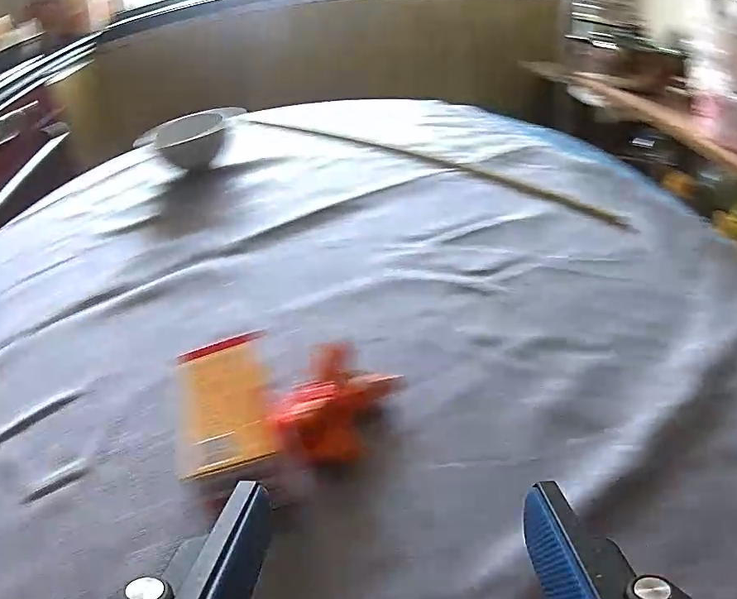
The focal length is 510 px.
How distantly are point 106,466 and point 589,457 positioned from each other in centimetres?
28.2

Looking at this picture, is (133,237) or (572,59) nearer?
(133,237)

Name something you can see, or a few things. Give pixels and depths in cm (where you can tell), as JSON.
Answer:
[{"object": "yellow carton", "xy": [219, 409], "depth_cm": 23.6}, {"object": "grey tablecloth", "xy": [478, 323], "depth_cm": 33.8}, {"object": "white bowl", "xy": [190, 138]}, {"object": "long thin stick", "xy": [487, 173], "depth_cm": 51.2}, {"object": "orange-red crumpled wrapper", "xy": [335, 411], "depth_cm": 26.3}]

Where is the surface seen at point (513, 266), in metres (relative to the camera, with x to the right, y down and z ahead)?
(0.112, -0.027, 0.385)

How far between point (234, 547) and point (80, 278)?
0.436m

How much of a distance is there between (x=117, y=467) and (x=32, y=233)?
1.428 ft

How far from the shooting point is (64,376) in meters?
0.333

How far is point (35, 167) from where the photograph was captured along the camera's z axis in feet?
2.872

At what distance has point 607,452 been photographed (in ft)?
0.806

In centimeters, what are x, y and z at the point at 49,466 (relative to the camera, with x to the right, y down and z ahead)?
(-20.9, 10.0, 26.9)

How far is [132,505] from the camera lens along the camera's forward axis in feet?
0.810

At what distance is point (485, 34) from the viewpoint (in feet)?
4.757

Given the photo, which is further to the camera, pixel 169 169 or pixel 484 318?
pixel 169 169

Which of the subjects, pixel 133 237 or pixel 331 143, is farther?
pixel 331 143

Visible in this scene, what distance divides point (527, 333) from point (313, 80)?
4.533 feet

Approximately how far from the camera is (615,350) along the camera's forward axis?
30.8 centimetres

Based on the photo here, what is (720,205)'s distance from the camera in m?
0.816

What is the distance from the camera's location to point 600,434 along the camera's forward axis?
0.257 m
